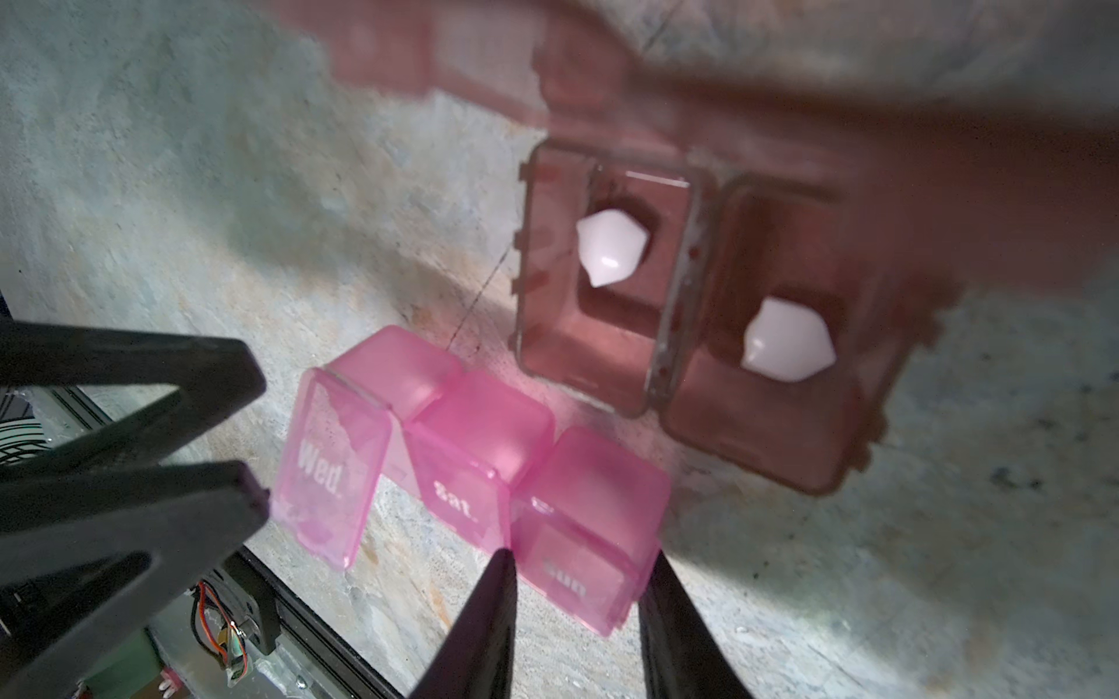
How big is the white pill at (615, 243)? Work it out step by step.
True size ≈ 1.4 cm
Edges: (580, 258), (647, 231)
Apparent size = √((647 − 580)² + (258 − 231)²) = 72 px
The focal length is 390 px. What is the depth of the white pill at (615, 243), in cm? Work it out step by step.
Depth = focal length × true size ÷ apparent size = 390 × 1.4 ÷ 72 = 7.6 cm
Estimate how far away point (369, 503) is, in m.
0.10
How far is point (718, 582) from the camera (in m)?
0.10
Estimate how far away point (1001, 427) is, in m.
0.06
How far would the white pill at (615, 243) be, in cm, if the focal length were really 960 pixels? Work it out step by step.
Depth = focal length × true size ÷ apparent size = 960 × 1.4 ÷ 72 = 18.7 cm
